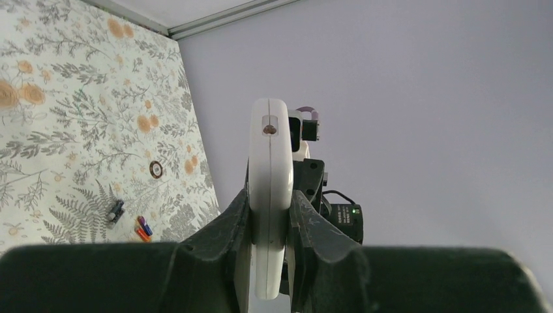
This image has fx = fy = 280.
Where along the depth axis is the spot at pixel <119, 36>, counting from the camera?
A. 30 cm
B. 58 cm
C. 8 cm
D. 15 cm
B
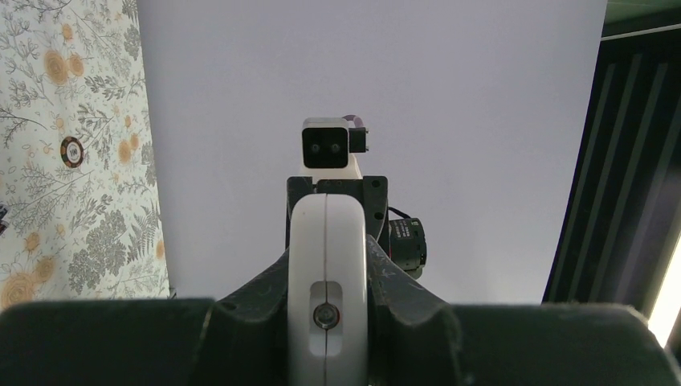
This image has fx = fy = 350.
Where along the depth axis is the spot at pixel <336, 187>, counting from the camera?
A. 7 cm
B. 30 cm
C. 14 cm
B
